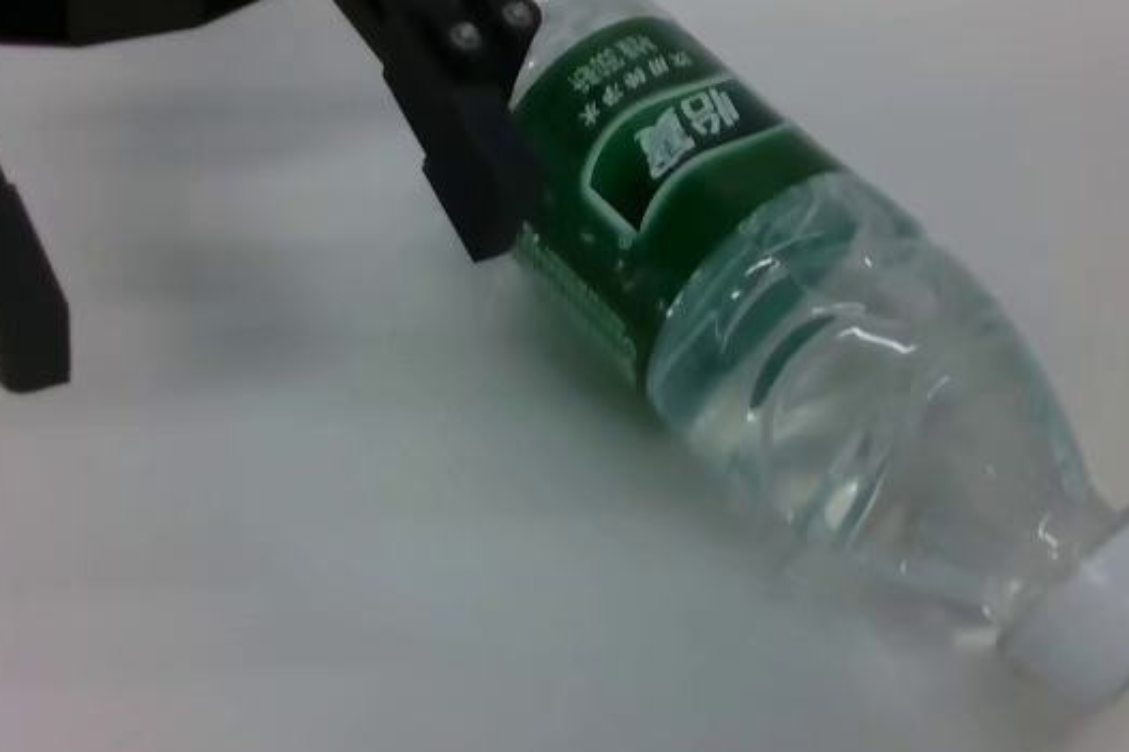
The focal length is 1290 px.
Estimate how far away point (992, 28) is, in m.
0.362
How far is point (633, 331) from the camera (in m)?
0.237
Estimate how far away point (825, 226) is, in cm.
22.5
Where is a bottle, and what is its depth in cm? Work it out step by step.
Position in the image: (828, 361)
Edges: (706, 462), (919, 230)
Span in the image = √((919 − 706)² + (462 − 230)²) = 315 px
Physical span ≈ 5.7 cm
Distance from the camera = focal length × physical span / span in the image = 1290 × 5.7 / 315 = 23.3 cm
